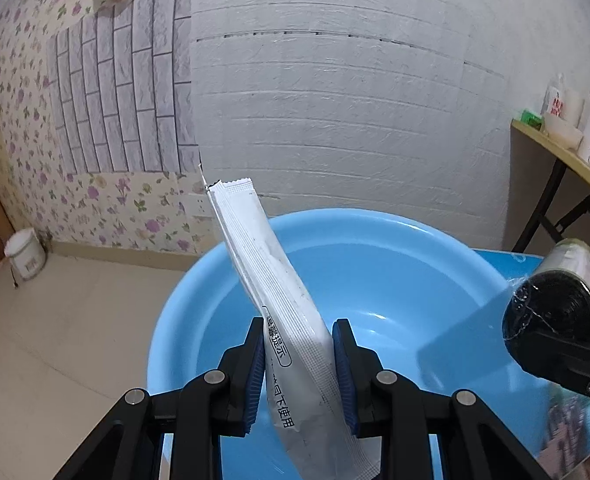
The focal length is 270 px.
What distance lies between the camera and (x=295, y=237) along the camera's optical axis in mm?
225

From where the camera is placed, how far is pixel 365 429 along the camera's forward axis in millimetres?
61

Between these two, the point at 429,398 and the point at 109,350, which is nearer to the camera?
the point at 429,398

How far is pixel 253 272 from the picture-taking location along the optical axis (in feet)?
0.422

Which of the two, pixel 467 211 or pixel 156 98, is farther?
pixel 467 211

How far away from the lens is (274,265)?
0.132 metres

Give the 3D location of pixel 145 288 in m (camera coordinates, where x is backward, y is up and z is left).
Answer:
(-1.005, -0.195, 0.637)

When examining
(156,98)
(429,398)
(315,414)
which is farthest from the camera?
(156,98)

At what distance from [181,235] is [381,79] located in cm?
83.8

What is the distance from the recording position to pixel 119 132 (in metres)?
0.691

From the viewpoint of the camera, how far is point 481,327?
171 mm

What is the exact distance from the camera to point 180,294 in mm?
156

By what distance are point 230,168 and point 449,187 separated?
2.146 feet

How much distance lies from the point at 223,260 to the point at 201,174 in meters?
0.672

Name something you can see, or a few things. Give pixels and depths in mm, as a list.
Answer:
- wall [345,92]: 587 mm
- basin [389,276]: 236 mm
- packet [284,324]: 114 mm
- grey brick-pattern panel [123,101]: 622 mm

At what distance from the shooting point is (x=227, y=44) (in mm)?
527

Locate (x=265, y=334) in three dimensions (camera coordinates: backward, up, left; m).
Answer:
(-0.115, -0.042, 0.013)

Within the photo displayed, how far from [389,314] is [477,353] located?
0.097m
